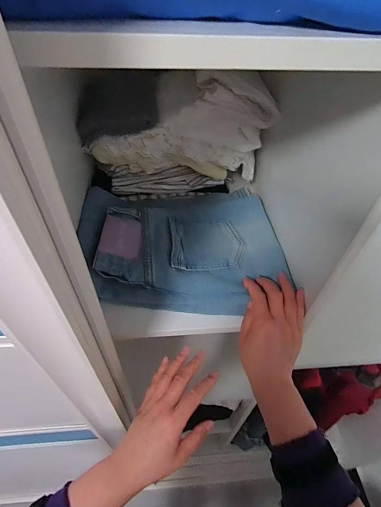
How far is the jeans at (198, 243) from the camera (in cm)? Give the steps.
Edges: (81, 249), (284, 253)
Real span ~ 34.3 cm
Span in pixels = sqrt((284 - 81)**2 + (253 - 249)**2) = 203 px
Focal length ~ 310 px
Depth = focal length * real span / span in pixels = 310 * 34.3 / 203 = 52.4 cm
